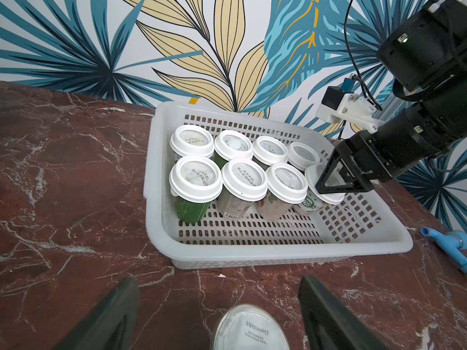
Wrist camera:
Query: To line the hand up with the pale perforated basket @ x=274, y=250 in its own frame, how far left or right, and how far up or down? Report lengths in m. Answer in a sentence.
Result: Aligning the claw with the pale perforated basket @ x=274, y=250 in the end effector's frame takes 0.06 metres to the right and 0.07 metres down.
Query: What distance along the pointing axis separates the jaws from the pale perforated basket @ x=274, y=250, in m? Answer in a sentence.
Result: In the pointing direction, the distance still to close between the jaws and the pale perforated basket @ x=274, y=250 is 0.08 metres.
